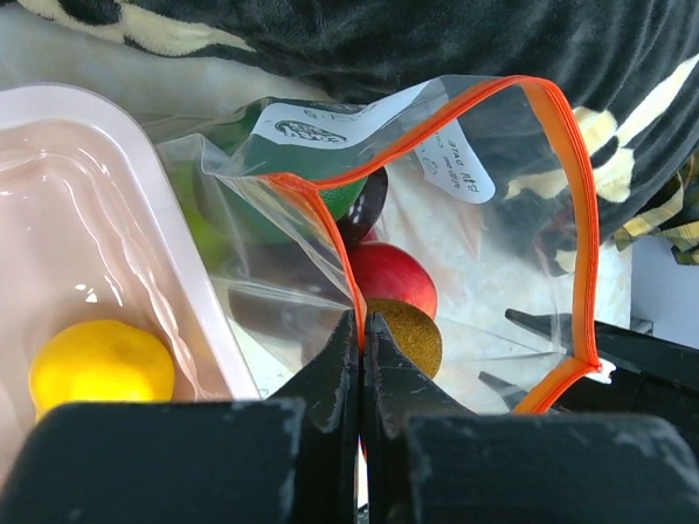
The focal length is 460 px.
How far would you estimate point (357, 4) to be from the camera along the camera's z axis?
8.65 inches

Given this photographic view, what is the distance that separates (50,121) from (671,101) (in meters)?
0.391

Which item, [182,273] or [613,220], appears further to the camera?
[613,220]

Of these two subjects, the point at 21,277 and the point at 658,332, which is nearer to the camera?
the point at 21,277

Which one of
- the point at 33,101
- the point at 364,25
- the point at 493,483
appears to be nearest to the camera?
the point at 493,483

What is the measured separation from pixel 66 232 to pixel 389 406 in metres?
0.282

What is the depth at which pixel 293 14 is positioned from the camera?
0.228m

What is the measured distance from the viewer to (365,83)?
29.4 centimetres

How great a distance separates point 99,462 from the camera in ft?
0.105

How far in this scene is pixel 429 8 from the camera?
225 mm

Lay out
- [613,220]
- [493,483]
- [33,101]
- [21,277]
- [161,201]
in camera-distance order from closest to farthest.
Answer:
[493,483] < [33,101] < [161,201] < [21,277] < [613,220]

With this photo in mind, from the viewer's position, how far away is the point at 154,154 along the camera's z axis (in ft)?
0.568

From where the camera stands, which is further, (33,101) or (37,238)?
(37,238)

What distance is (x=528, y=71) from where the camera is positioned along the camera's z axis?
266 millimetres

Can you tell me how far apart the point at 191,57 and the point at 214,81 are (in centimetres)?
2.0

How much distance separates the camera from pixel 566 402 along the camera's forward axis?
29.1cm

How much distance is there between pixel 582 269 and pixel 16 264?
1.010ft

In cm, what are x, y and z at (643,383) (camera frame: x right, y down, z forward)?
(16.9, 7.0, 25.6)

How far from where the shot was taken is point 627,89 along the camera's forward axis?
29.7 centimetres

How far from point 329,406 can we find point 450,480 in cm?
4.8

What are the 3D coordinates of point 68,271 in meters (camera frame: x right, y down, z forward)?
(-0.177, 0.006, 0.290)

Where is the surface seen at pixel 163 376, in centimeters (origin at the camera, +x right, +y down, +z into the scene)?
(-11.4, 7.0, 28.0)

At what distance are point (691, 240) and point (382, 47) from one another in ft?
1.856
